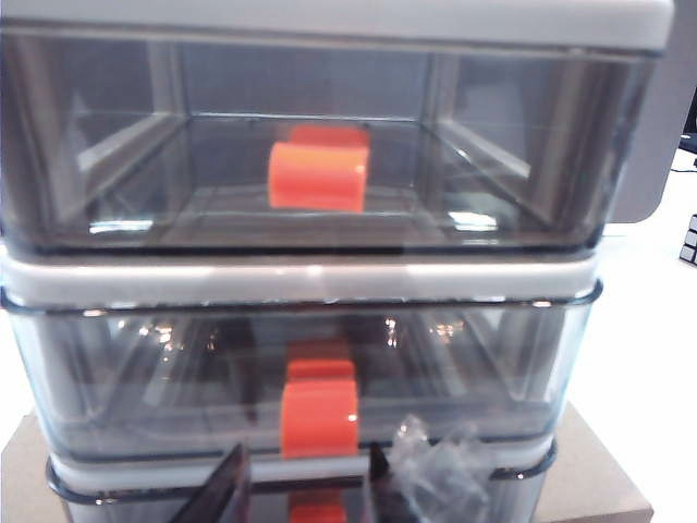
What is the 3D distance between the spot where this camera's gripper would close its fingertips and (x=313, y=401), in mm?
15

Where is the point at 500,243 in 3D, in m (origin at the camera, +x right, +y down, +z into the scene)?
(0.033, -0.004, 0.114)

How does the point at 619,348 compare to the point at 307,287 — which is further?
the point at 619,348

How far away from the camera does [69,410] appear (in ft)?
0.384

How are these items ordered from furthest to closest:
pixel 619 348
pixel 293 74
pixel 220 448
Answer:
pixel 619 348, pixel 220 448, pixel 293 74

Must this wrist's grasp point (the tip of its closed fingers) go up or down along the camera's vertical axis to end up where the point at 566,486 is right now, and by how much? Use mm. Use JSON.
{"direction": "down", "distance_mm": 47}

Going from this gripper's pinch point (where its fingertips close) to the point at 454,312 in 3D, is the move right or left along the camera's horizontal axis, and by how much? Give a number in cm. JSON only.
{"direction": "right", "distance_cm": 3.2}

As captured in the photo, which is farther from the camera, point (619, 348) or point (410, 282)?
point (619, 348)

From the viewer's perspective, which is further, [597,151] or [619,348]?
[619,348]

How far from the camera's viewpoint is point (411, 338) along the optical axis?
12.3 cm

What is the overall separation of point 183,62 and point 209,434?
0.087 m

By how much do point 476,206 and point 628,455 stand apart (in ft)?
0.995

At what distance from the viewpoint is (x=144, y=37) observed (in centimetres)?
8.8

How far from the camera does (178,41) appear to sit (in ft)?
0.293

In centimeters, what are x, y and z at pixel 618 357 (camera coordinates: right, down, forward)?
(23.2, 8.5, 44.4)

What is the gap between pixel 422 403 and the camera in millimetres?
135

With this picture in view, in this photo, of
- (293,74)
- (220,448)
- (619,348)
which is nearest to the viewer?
(293,74)

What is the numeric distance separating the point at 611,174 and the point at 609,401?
0.334 meters

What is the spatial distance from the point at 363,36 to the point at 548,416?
0.359 ft

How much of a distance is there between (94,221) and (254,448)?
0.068 metres

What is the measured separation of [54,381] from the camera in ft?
0.373

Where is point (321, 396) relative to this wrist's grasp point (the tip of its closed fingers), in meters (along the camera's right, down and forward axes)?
(0.001, -0.008, 0.014)

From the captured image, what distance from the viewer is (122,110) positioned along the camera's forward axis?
9.7 centimetres

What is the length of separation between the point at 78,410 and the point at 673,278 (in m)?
0.677

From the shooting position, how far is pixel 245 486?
0.091m

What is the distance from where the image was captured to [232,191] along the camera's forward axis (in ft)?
0.341

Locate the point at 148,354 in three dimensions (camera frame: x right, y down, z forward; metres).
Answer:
(-0.048, 0.021, 0.115)
